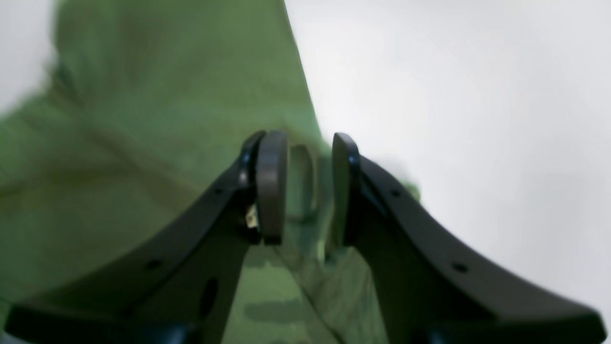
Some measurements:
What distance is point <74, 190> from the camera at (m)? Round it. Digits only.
0.17

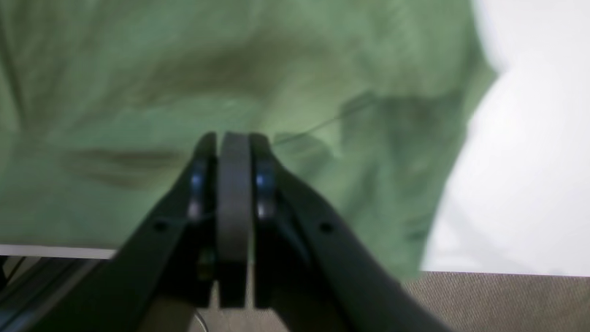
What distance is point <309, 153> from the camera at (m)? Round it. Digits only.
0.19

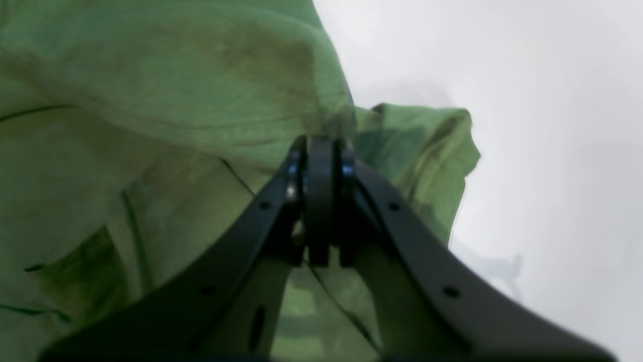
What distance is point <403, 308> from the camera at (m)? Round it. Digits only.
0.07

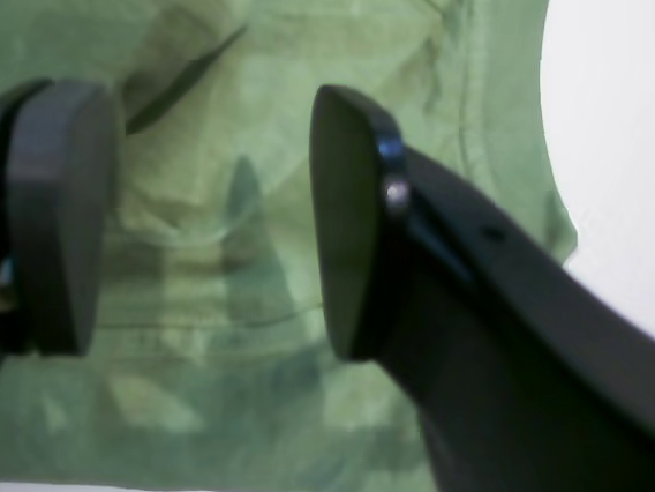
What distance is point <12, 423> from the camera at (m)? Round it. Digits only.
0.17

